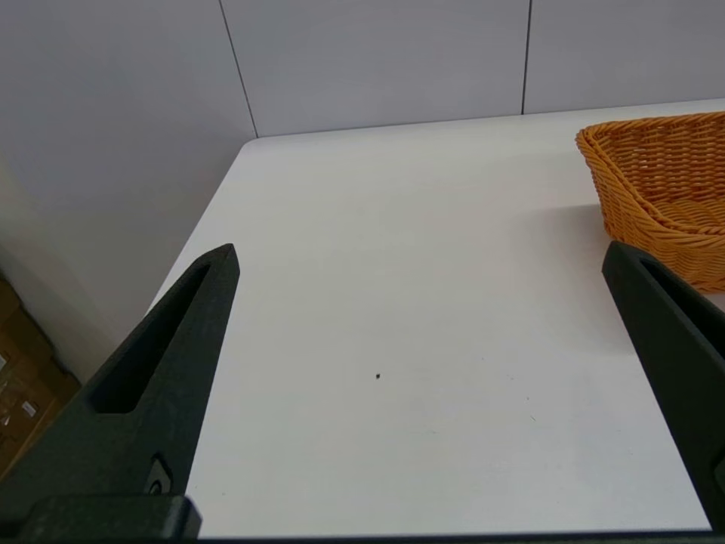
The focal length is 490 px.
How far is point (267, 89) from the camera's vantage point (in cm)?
69.6

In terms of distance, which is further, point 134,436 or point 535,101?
point 535,101

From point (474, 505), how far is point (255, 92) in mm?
611

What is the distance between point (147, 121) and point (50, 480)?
2.499 ft

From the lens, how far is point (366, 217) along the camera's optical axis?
1.754 ft

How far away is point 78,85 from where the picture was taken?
704mm

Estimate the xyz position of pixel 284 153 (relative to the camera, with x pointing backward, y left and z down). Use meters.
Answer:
(-0.683, 0.106, -0.164)

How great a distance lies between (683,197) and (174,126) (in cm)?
66.9

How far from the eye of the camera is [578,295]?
406 mm

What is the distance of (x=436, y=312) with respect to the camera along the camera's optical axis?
41.2 centimetres

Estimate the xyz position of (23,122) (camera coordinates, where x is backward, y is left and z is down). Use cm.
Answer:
(-74.6, 49.6, -22.0)

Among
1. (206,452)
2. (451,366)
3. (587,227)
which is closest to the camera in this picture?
(206,452)

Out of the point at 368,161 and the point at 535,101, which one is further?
the point at 535,101

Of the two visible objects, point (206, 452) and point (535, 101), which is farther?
point (535, 101)

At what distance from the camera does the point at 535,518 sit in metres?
0.272

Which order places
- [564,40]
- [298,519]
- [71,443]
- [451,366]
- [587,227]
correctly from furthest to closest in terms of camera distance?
1. [564,40]
2. [587,227]
3. [451,366]
4. [298,519]
5. [71,443]

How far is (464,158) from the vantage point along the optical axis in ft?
2.014

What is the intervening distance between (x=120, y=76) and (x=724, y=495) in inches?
31.23

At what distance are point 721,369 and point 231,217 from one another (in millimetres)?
539

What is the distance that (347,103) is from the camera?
70.2 cm

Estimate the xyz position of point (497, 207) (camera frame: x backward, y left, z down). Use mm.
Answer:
(-521, -147, -70)

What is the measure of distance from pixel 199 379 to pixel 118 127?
76.0 cm

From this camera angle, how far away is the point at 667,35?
618 millimetres
